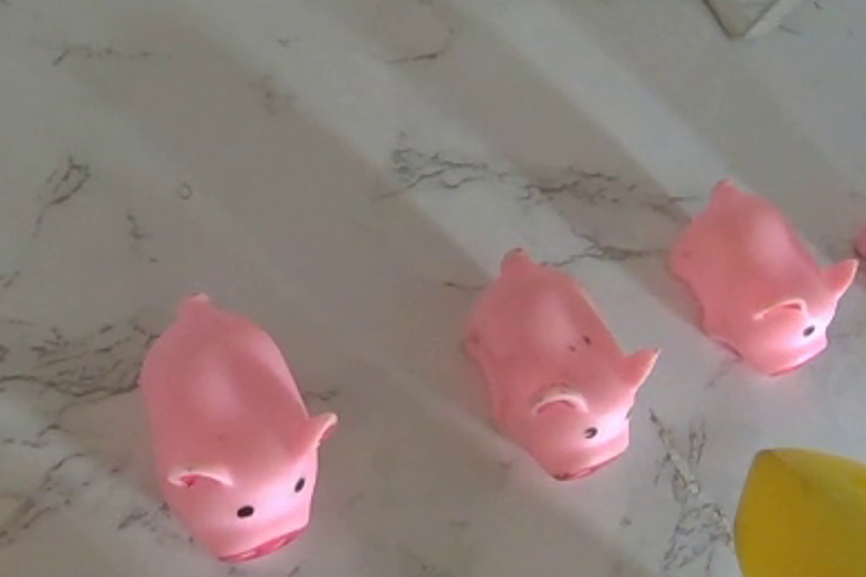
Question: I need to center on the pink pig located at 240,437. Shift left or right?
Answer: left

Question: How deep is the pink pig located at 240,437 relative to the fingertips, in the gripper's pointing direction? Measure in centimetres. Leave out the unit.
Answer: 5.0

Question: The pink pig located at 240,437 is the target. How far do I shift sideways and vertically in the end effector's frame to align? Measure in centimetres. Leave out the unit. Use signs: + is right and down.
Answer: (-2.1, 4.0)

